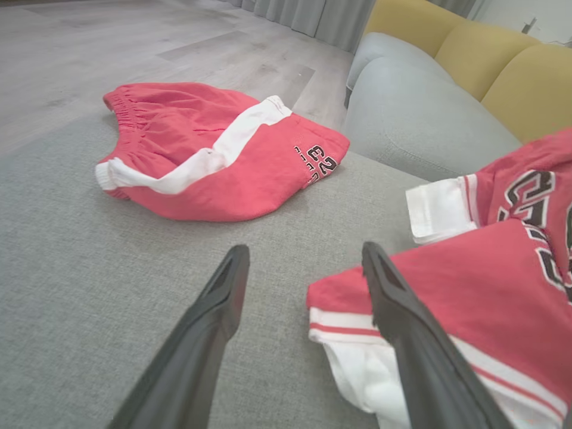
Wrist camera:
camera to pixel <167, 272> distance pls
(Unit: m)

0.19

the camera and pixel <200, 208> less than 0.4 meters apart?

yes

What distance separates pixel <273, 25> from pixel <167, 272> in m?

3.62

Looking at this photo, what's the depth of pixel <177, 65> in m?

1.50

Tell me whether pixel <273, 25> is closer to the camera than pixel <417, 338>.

no

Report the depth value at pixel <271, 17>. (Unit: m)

3.32

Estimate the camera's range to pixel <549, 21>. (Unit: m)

1.57

